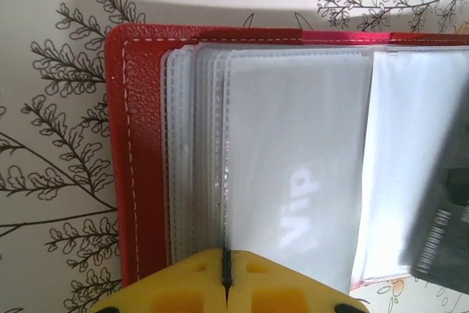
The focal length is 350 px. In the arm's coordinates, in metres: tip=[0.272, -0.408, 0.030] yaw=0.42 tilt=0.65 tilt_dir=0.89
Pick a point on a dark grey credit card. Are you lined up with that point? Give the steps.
Dark grey credit card: pixel (460, 212)
Spot straight below the gripper: (201, 248)
Offset right in the image ≈ 0.096 m
Offset up in the image ≈ 0.000 m
Image right, in the arm's axes = (cos(yaw), sin(yaw)) = (cos(0.42), sin(0.42)) = (0.913, 0.408)
Image up, in the arm's axes = (-sin(yaw), cos(yaw)) = (-0.408, 0.913)
Move = offset right × image right + offset up × image up = 0.096 × (0.913, 0.408) + 0.000 × (-0.408, 0.913) = (0.088, 0.039) m
New position = tip + move = (0.272, -0.408) + (0.088, 0.039) = (0.360, -0.369) m
Distance to move = √(0.088² + 0.039²) = 0.096 m
Lined up (within 0.02 m)? 0.096 ≥ 0.02, so no
